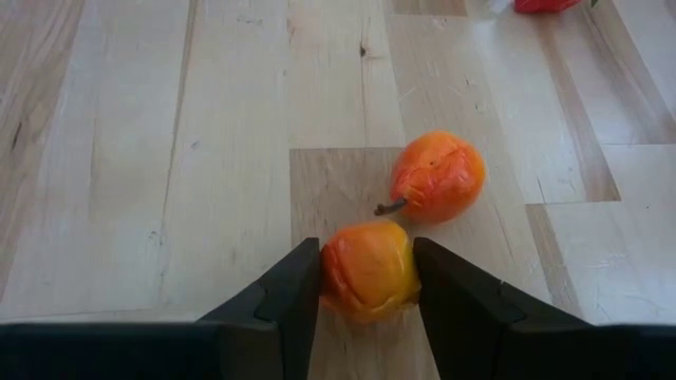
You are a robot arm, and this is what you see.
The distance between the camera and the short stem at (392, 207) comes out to 10.6 cm.
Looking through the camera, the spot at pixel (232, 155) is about 12.7 cm away.
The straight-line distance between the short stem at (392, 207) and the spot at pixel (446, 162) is 2.2 cm.
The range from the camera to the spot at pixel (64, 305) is 10.3 cm.
